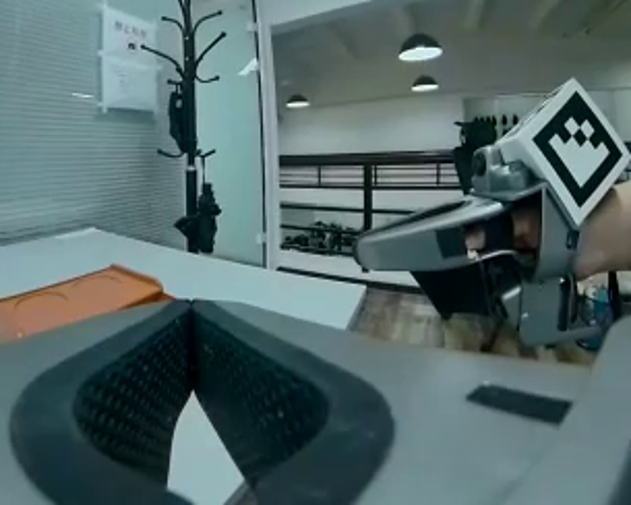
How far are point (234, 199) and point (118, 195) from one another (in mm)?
1116

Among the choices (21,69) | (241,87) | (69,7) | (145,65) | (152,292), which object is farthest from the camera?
(241,87)

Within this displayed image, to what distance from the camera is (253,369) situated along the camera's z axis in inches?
3.57

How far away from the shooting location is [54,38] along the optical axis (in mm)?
669

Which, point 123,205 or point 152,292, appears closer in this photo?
point 152,292

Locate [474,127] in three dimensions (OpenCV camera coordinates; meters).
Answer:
(1.025, -0.691, 1.899)

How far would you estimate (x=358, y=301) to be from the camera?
66.4 cm

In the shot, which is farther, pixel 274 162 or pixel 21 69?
pixel 274 162

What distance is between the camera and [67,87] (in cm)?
78.7

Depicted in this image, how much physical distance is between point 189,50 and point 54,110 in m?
0.623

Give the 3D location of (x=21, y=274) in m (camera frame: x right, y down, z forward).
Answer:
(-0.706, 0.114, 0.578)

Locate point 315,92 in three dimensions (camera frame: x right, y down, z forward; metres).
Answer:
(0.113, -2.151, 4.035)

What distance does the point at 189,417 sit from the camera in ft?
1.181

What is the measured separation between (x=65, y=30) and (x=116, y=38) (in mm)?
256

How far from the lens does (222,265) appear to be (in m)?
0.812

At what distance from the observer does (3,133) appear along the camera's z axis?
613 millimetres

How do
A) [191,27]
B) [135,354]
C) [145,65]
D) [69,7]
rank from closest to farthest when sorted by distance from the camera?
[135,354] → [69,7] → [191,27] → [145,65]

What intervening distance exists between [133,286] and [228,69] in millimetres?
1960

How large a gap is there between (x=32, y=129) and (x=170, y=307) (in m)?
1.149

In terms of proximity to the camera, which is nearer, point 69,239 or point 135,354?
point 135,354

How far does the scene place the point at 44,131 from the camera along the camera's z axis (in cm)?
75.4

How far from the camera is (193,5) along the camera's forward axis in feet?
4.632

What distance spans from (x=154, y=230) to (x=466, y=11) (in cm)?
402.5
